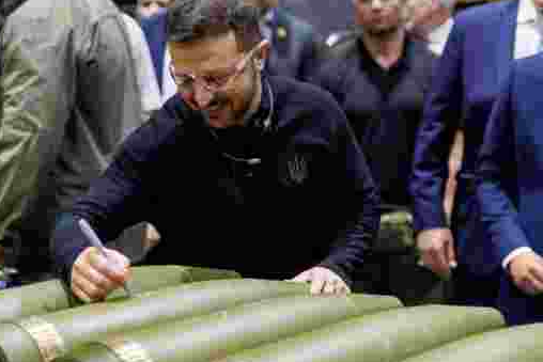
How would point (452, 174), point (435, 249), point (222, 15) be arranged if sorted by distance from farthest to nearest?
point (452, 174) > point (435, 249) > point (222, 15)

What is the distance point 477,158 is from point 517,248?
0.42 meters

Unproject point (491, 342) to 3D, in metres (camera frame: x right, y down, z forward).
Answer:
(0.26, 0.19, 1.43)

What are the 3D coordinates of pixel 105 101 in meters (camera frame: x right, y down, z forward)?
(-0.46, -0.22, 3.32)

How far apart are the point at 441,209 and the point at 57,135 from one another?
1.05 m

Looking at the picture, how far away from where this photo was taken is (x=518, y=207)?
2.72 m

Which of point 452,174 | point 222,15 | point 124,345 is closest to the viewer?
point 124,345

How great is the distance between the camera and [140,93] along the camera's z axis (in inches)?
135

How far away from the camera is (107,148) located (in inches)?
131

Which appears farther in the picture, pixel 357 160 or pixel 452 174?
pixel 452 174

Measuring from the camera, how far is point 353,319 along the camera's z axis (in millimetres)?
1558

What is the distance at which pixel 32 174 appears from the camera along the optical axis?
3.17 metres

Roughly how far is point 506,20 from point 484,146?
60 centimetres

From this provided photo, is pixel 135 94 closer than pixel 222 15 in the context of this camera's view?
No

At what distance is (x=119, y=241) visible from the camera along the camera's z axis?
324cm

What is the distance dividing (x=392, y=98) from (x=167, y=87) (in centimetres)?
90

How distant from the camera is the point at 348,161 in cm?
244

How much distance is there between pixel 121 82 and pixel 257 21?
1.18 m

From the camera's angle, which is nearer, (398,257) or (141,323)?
(141,323)

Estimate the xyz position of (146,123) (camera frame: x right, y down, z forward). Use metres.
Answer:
(-0.24, -0.11, 2.33)

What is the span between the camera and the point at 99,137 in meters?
3.33

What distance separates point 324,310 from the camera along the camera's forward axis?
1.64 m

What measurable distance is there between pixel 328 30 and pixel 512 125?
20.4 feet
